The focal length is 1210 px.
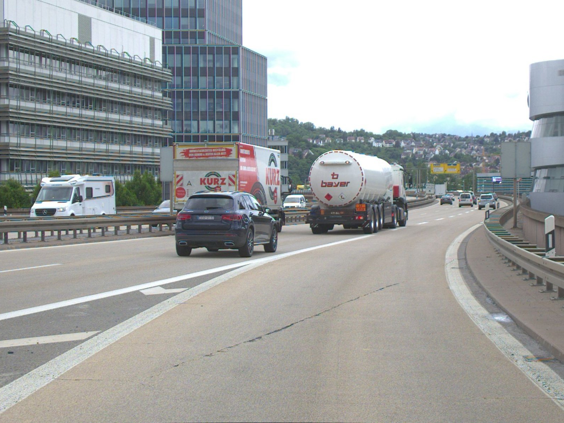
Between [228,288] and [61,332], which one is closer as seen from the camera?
[61,332]

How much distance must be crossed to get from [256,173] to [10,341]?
33.4m

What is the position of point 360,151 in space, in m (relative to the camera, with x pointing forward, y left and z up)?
(47.41, -3.08, 2.32)

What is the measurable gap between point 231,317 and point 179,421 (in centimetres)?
711

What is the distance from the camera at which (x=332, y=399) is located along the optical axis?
936 centimetres

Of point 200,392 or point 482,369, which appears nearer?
point 200,392

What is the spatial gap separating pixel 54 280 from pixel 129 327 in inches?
281

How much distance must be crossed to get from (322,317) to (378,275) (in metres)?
7.86

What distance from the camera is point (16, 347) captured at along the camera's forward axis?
1203 cm

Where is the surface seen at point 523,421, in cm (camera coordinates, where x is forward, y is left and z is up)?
(867, -173, -149)

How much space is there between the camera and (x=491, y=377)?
35.3 ft

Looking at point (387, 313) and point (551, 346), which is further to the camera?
point (387, 313)

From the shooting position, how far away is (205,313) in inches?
626

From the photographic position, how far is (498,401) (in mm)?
9543

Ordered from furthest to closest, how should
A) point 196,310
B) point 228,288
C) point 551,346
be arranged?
point 228,288 → point 196,310 → point 551,346

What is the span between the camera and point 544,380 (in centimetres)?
1069

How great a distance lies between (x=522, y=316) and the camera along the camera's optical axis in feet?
50.7

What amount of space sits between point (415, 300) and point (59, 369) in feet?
28.8

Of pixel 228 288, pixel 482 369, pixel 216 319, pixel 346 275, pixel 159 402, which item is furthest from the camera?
pixel 346 275

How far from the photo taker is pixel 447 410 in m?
9.07

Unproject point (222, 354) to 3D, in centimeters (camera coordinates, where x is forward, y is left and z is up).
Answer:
(1202, 59, -141)

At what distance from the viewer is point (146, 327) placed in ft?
46.2

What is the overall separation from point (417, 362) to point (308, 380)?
1.67m
